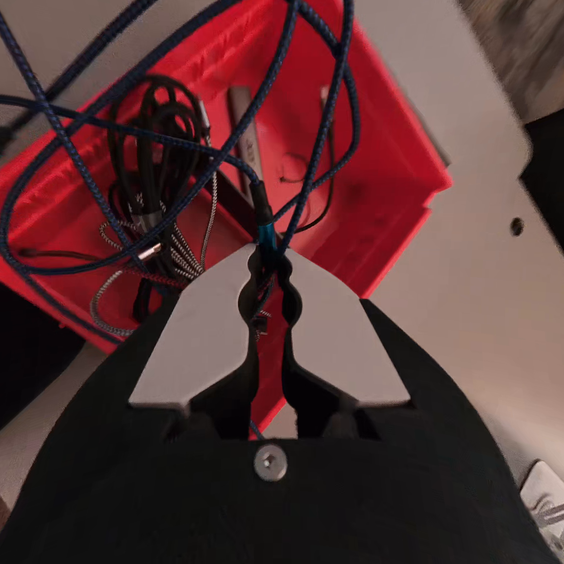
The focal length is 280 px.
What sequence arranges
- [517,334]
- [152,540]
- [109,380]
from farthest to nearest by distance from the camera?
1. [517,334]
2. [109,380]
3. [152,540]

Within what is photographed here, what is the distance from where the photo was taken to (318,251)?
313 mm

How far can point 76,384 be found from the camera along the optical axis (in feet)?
0.797

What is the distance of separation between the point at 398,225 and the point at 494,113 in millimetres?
331

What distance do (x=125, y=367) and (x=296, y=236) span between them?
0.251m

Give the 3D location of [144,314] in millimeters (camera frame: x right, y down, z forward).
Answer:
(-118, 27, 239)

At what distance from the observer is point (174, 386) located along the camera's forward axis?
0.068 m

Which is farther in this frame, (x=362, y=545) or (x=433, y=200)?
(x=433, y=200)

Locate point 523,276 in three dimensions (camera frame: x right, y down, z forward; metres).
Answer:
(0.447, -0.015, 0.533)

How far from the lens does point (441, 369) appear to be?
0.075m

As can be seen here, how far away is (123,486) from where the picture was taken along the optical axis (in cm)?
4.9

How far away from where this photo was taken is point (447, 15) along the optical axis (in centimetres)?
35.6

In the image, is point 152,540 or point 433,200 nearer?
point 152,540

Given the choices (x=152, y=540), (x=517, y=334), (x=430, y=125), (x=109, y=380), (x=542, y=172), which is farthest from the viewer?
(x=542, y=172)

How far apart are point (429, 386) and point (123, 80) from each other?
0.141m

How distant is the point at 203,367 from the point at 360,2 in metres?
0.427

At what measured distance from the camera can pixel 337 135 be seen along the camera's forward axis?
10.93 inches

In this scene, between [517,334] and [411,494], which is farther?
[517,334]

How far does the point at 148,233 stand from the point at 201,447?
3.76 inches

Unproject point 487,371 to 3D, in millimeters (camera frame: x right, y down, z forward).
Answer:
(366, 157, 521)

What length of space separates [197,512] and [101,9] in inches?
13.37

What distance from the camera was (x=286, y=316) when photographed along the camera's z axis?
11.8 centimetres

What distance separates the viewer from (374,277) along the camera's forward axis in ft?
0.754
